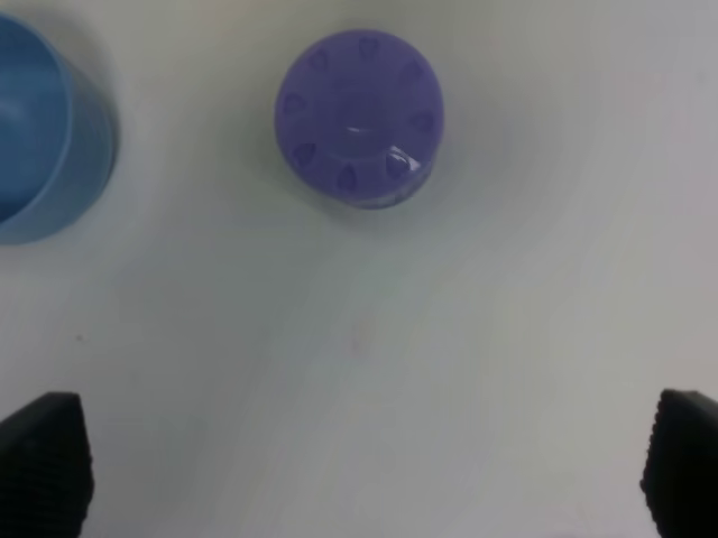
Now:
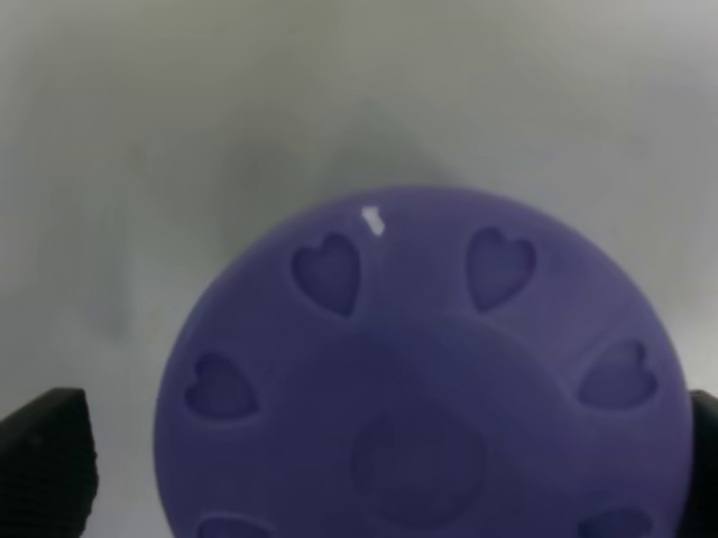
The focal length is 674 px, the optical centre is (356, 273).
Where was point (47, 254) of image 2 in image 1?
[214, 126]
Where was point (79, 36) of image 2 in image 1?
[217, 54]
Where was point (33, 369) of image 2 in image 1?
[213, 167]
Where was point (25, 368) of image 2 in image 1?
[210, 167]
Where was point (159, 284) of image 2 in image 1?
[254, 127]
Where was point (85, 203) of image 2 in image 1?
[225, 106]
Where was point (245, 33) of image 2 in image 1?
[271, 40]
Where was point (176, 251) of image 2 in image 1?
[258, 115]
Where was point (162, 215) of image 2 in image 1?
[251, 104]
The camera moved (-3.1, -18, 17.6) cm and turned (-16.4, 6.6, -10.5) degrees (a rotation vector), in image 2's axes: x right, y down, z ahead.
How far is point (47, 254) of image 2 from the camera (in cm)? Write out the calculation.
Same point in image 1: (214, 126)
Lens distortion: small
Without the rotation = (214, 126) rotated by (16.4, -6.6, 10.5) degrees = (161, -140)
Shift in y = -140 − 254 = -394 px
Pixels from centre = -140 − 273 = -413 px
Depth = (focal length × move down − pixels from centre × move ahead) / shift = (674 × (-18) − (-413) × 17.6) / (-394) = (-12132 − (-7268.8)) / (-394) = -4863.2 / (-394) = 12.3 cm
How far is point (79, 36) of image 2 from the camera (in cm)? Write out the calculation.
Same point in image 1: (217, 54)
Lens distortion: small
Without the rotation = (217, 54) rotated by (16.4, -6.6, 10.5) degrees = (175, -235)
Shift in y = -235 − 36 = -271 px
Pixels from centre = -235 − 273 = -508 px
Depth = (focal length × move down − pixels from centre × move ahead) / shift = (674 × (-18) − (-508) × 17.6) / (-271) = (-12132 − (-8940.8)) / (-271) = -3191.2 / (-271) = 11.8 cm
